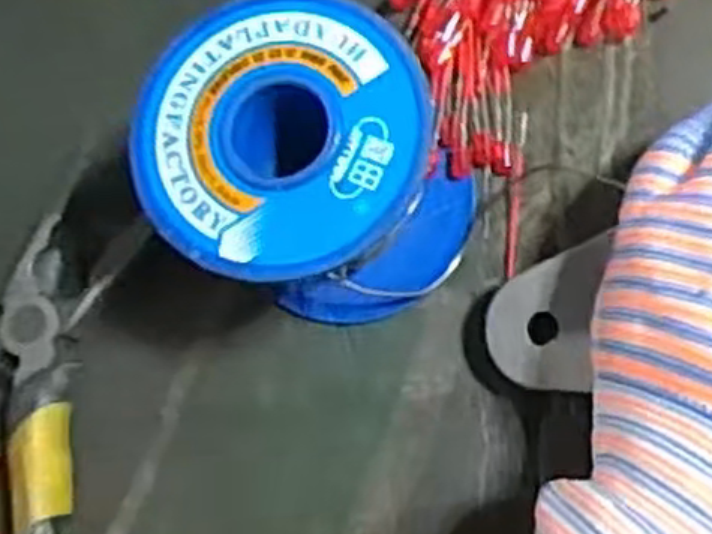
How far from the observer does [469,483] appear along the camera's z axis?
25.9 cm

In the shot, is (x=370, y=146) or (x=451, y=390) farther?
(x=451, y=390)

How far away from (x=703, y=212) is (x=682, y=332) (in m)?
0.027

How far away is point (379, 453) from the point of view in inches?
10.59

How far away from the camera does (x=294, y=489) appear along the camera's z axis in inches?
10.67

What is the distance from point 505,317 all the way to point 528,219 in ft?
0.094

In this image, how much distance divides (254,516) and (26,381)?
66mm

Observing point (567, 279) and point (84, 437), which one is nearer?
point (567, 279)

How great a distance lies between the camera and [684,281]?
20.1 cm

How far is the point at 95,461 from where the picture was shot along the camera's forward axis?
0.927ft

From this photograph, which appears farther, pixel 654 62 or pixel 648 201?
pixel 654 62

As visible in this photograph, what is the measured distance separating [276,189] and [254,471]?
0.276 ft

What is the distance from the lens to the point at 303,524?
0.269 metres

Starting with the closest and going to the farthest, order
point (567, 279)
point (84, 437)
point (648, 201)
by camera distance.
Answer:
point (648, 201)
point (567, 279)
point (84, 437)

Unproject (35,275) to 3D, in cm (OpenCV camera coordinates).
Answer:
(-7.9, 0.2, 28.8)

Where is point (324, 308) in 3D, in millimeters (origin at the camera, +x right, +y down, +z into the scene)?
(-7, 10, 277)

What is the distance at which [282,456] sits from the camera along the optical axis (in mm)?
274

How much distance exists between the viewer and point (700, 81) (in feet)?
0.869

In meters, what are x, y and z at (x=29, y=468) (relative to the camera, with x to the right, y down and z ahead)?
(-0.076, 0.048, 0.273)

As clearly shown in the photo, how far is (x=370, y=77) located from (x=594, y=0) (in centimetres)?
8.0

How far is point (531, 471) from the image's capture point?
0.840ft

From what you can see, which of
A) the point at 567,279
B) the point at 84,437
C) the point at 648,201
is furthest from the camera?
the point at 84,437

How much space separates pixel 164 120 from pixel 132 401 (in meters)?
0.086
